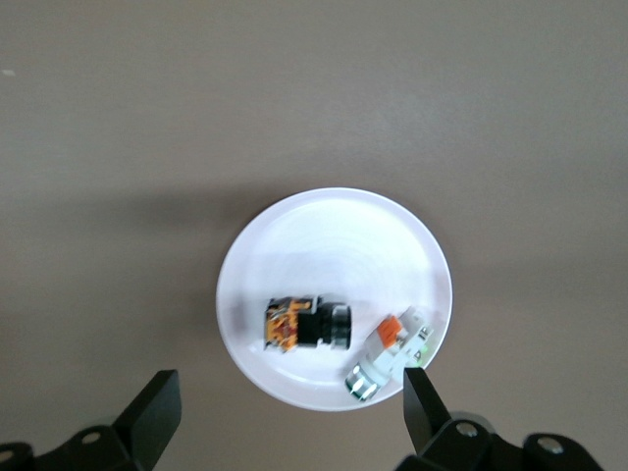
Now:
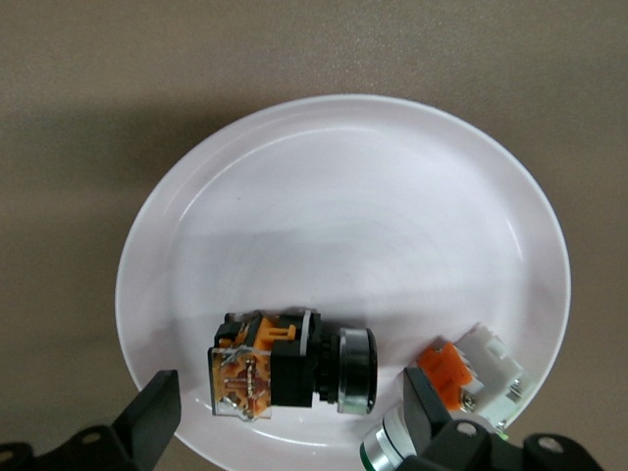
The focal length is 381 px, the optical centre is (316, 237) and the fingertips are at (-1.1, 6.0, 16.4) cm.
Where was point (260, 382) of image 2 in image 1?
[291, 329]
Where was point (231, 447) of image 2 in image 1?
[269, 380]
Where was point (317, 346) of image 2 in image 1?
[321, 311]
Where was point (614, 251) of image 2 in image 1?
[476, 268]
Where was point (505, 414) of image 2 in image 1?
[419, 346]
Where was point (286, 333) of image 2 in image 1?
[304, 305]
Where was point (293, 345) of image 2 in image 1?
[308, 310]
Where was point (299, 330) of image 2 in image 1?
[311, 304]
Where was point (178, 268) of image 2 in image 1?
[247, 271]
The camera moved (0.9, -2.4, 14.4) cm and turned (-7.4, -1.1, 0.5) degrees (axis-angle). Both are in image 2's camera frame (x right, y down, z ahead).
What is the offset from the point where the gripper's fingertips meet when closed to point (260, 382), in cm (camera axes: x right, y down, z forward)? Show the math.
Match in image 1: (291, 329)
Lens distortion: small
Without the rotation = (291, 329) rotated by (7.4, 1.1, -0.5) degrees = (299, 278)
Shift in y = 278 - 382 = -104 px
Pixels from centre = 278 - 237 = 41 px
Depth = (focal length * move down - pixels from centre * move ahead) / shift = (381 * (-2.4) - 41 * 14.4) / (-104) = (-914.4 - 590.4) / (-104) = -1504.8 / (-104) = 14.5 cm
Right of the camera = (x - centre x) * depth / focal length = (260 - 316) * 14.5 / 381 = -2.1 cm
Down from the camera = (y - centre y) * depth / focal length = (382 - 237) * 14.5 / 381 = 5.5 cm
From the fingertips = (right, down, depth) - fingertips = (-2.1, 5.5, 14.5) - (-1.1, 6.0, 16.4) = (-1.0, -0.5, -1.9) cm
Between the fingers? yes
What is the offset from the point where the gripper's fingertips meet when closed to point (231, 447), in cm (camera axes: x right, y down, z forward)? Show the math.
Match in image 1: (269, 380)
Lens distortion: small
Without the rotation = (269, 380) rotated by (7.4, 1.1, -0.5) degrees = (279, 326)
Shift in y = 326 - 447 = -121 px
Pixels from centre = 326 - 237 = 89 px
Depth = (focal length * move down - pixels from centre * move ahead) / shift = (381 * (-2.4) - 89 * 14.4) / (-121) = (-914.4 - 1281.6) / (-121) = -2196 / (-121) = 18.1 cm
Right of the camera = (x - centre x) * depth / focal length = (231 - 316) * 18.1 / 381 = -4.0 cm
Down from the camera = (y - centre y) * depth / focal length = (447 - 237) * 18.1 / 381 = 10.0 cm
From the fingertips = (right, down, depth) - fingertips = (-4.0, 10.0, 18.1) - (-1.1, 6.0, 16.4) = (-2.9, 4.0, 1.7) cm
Between the fingers? no
